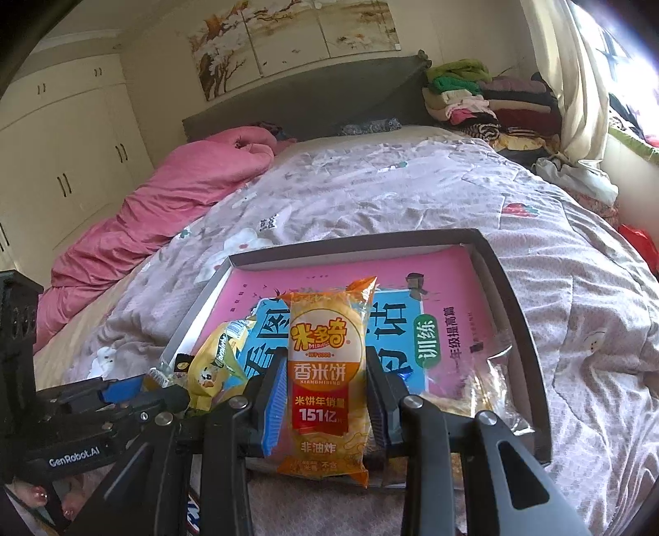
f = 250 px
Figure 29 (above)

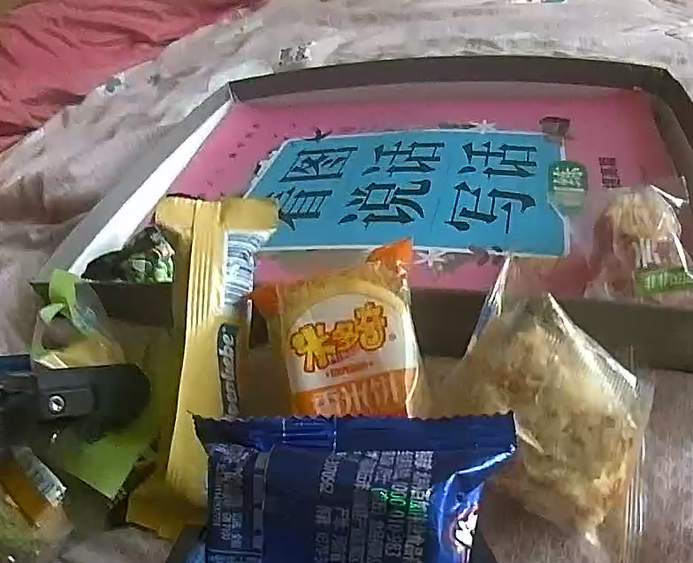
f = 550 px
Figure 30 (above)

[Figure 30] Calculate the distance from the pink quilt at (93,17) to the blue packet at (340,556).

82.5 cm.

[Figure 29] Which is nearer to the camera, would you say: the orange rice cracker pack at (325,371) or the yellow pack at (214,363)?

The orange rice cracker pack.

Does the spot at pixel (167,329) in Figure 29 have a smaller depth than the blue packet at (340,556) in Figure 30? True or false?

False.

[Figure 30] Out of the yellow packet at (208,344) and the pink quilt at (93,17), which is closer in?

The yellow packet.

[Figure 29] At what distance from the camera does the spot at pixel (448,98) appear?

109.0 cm.

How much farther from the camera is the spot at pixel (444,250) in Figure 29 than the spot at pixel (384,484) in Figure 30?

14.6 cm.

